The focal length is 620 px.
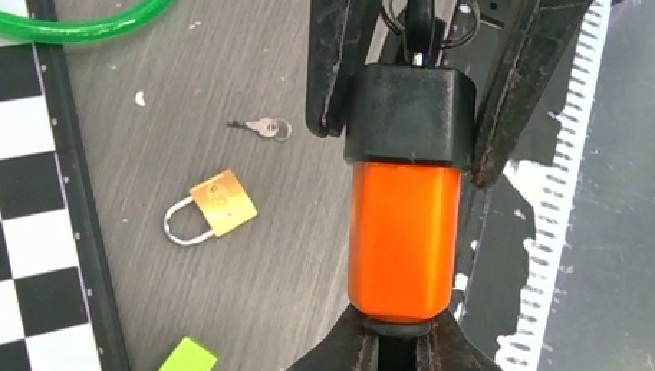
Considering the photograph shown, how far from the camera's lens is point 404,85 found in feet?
0.329

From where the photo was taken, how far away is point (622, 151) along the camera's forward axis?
0.482 metres

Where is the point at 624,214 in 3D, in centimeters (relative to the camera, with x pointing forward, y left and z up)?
(47.1, -23.7, -2.3)

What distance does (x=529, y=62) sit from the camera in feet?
0.324

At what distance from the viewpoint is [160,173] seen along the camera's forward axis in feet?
1.415

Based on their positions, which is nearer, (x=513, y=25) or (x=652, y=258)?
(x=513, y=25)

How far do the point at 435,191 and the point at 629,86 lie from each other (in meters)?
0.468

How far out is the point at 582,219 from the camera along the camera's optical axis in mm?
465

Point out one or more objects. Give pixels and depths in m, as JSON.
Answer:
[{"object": "loose key", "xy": [263, 130], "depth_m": 0.446}]

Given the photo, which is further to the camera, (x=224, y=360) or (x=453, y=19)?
(x=453, y=19)

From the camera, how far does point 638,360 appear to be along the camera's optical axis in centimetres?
44.6

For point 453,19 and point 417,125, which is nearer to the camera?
point 417,125

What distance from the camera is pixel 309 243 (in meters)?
0.435

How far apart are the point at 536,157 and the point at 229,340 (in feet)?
0.867

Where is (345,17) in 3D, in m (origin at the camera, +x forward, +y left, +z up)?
(0.104, -0.003, 0.027)

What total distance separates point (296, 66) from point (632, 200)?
0.284 m

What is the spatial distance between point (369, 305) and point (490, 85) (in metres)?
0.043

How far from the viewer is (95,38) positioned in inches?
16.56
